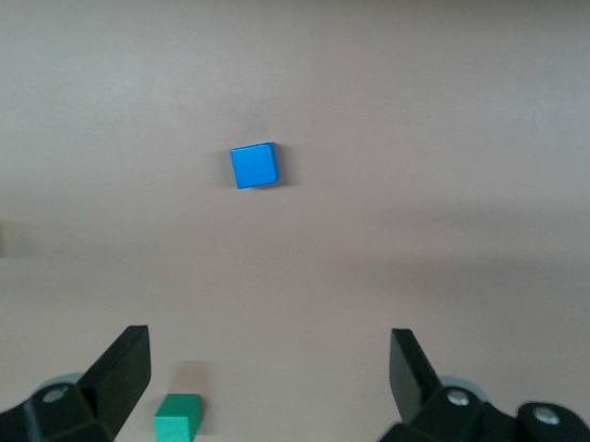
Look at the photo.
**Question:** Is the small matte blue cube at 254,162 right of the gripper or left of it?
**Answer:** Left.

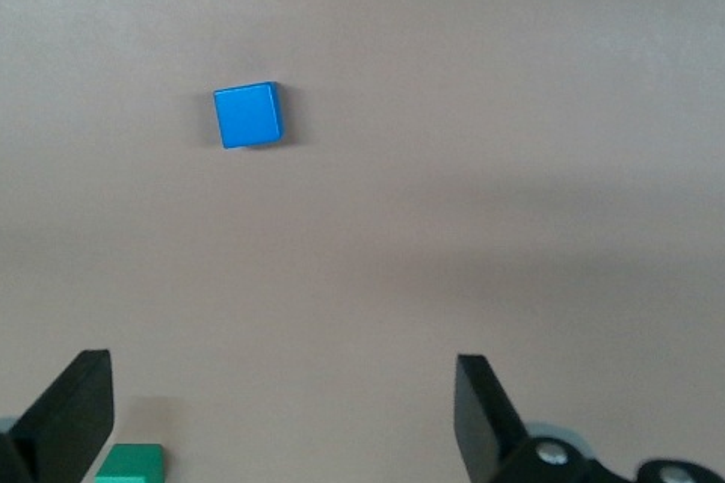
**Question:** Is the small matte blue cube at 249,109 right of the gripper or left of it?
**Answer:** Left.

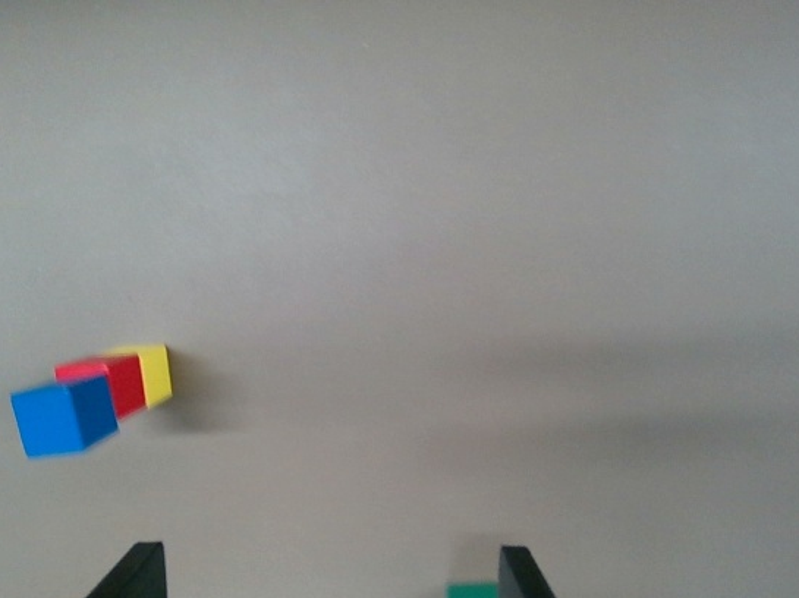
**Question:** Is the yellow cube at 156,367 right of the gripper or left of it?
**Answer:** Left.

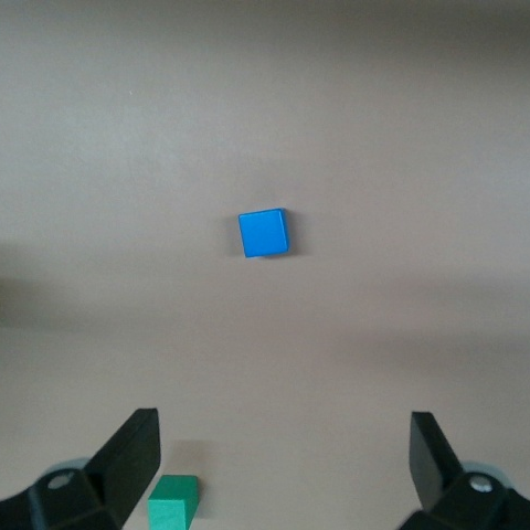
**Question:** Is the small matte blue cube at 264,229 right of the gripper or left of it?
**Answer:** Left.

